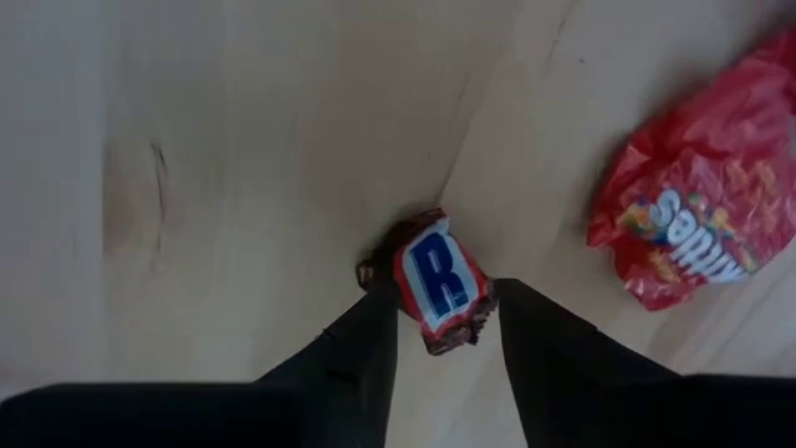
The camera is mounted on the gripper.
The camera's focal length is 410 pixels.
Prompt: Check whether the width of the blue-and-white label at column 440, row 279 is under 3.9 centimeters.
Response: yes

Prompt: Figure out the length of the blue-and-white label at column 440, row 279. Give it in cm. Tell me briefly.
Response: It measures roughly 2.7 centimeters.

